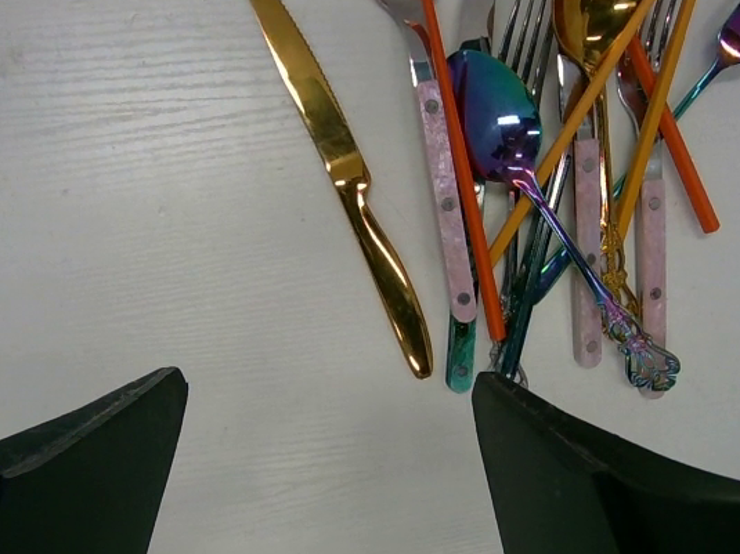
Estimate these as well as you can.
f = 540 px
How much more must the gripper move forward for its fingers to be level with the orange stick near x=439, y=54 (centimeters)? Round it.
17cm

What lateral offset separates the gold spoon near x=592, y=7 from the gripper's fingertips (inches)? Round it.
right 4in

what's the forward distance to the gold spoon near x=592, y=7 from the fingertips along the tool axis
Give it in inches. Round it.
6in

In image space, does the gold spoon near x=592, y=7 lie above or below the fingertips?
above

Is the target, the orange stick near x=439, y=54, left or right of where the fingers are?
right

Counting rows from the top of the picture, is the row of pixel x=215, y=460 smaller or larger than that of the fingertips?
larger

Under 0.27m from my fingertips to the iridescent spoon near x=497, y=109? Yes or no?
yes

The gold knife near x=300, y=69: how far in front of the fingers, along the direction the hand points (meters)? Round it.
0.17m

